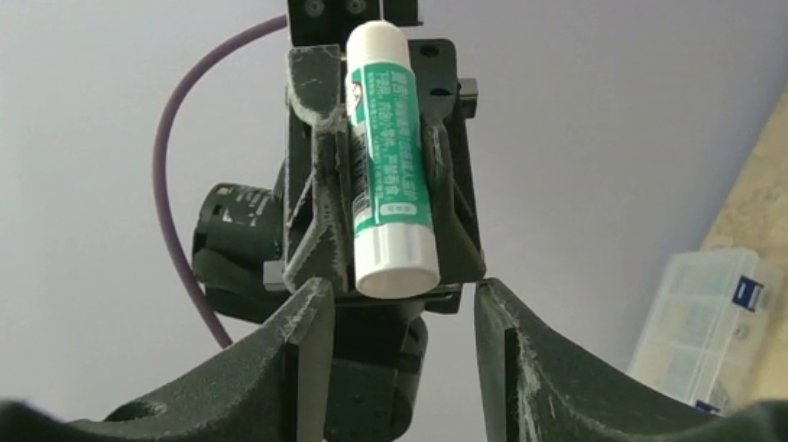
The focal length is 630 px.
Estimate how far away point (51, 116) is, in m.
0.759
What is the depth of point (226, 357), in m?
0.104
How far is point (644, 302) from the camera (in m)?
0.790
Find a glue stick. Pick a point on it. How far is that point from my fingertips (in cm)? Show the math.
Where the fingertips would meet: pixel (402, 335), depth ≈ 14.8 cm
Glue stick: pixel (392, 215), depth ≈ 14.4 cm
Forward = object depth - fingertip depth = 14.4 - 14.8 = -0.4 cm
Right of the fingertips ≈ -0.2 cm
Down from the fingertips ≈ -2.8 cm
Distance = √(forward² + right² + down²) = √((-0.4)² + (-0.2)² + (-2.8)²) = 2.8 cm
